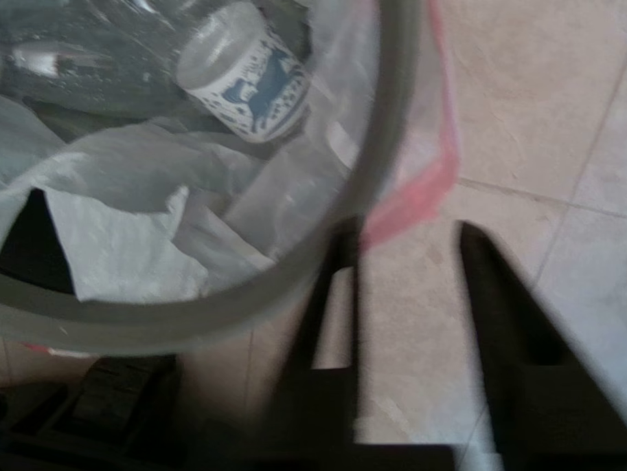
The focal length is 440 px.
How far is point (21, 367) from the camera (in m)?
0.547
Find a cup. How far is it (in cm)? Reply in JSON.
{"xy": [247, 71], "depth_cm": 24.6}
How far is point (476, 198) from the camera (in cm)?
44.5
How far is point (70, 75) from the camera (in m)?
0.221
